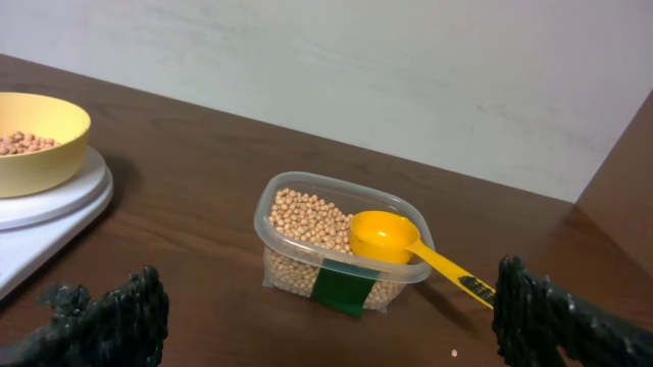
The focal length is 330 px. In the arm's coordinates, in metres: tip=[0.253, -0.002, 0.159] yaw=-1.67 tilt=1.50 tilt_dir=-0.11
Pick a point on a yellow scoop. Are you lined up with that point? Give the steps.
Yellow scoop: at (384, 233)
Where the gripper would land, going straight down: below the image
Gap right in the image ≈ 0.083 m
Gap up in the image ≈ 0.190 m
Image right, in the arm's axes = (cos(yaw), sin(yaw)) = (cos(-1.67), sin(-1.67)) = (-0.099, -0.995)
Image up, in the arm's axes = (-sin(yaw), cos(yaw)) = (0.995, -0.099)
Move = gap right * image right + gap up * image up = 0.083 * (-0.099, -0.995) + 0.190 * (0.995, -0.099) = (0.181, -0.101) m
Target = tip + move = (0.253, -0.002) + (0.181, -0.101) = (0.434, -0.103) m
Distance to move = sqrt(0.181^2 + (-0.101)^2) = 0.207 m
Lined up (within 0.02 m)? 0.207 >= 0.02, so no
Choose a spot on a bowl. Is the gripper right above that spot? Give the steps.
Bowl: at (39, 115)
Where the gripper would land, going straight down: below the image
Gap right in the image ≈ -0.265 m
Gap up in the image ≈ 0.238 m
Image right, in the arm's axes = (cos(yaw), sin(yaw)) = (cos(-1.67), sin(-1.67)) = (-0.099, -0.995)
Image up, in the arm's axes = (-sin(yaw), cos(yaw)) = (0.995, -0.099)
Move = gap right * image right + gap up * image up = -0.265 * (-0.099, -0.995) + 0.238 * (0.995, -0.099) = (0.263, 0.240) m
Target = tip + move = (0.253, -0.002) + (0.263, 0.240) = (0.516, 0.238) m
Distance to move = sqrt(0.263^2 + 0.240^2) = 0.356 m
Lined up (within 0.02 m)? 0.356 >= 0.02, so no
